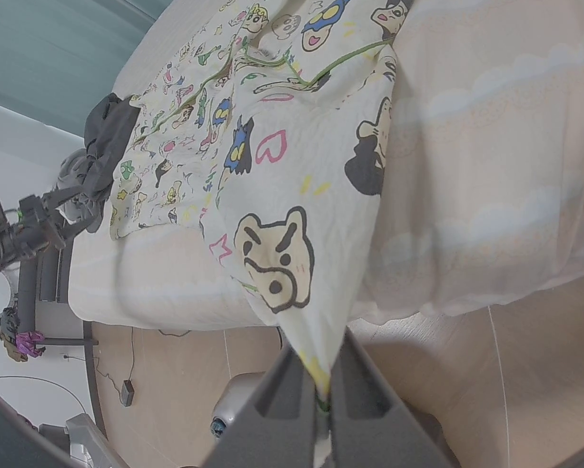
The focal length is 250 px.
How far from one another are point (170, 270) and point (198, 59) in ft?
1.127

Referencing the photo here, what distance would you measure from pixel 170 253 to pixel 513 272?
1.071 feet

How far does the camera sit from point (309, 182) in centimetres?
8.8

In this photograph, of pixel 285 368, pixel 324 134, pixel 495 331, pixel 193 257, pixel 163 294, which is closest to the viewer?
pixel 285 368

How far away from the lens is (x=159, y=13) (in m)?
1.123

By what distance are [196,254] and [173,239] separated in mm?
58

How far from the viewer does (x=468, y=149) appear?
110mm

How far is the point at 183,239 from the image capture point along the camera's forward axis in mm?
273

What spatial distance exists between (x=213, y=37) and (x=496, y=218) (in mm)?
462

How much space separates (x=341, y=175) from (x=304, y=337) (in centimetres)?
5.4

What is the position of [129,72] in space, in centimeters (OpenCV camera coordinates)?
(-81.1, -73.8, 92.0)

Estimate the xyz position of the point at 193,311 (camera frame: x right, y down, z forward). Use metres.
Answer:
(-0.116, 0.094, 0.285)

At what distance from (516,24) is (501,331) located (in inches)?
20.90

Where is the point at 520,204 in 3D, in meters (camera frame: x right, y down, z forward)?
(0.115, -0.011, 0.093)

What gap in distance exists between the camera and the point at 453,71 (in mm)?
112

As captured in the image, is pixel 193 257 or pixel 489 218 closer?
pixel 489 218

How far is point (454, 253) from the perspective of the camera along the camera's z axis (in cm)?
11.9

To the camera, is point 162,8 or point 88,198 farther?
point 162,8

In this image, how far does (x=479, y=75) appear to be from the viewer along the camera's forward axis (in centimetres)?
10.3

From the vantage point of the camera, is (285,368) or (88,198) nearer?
(285,368)

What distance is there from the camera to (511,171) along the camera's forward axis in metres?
0.095

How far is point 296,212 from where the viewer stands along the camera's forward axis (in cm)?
8.4

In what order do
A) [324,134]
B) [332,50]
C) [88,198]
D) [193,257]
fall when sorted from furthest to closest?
1. [88,198]
2. [193,257]
3. [332,50]
4. [324,134]
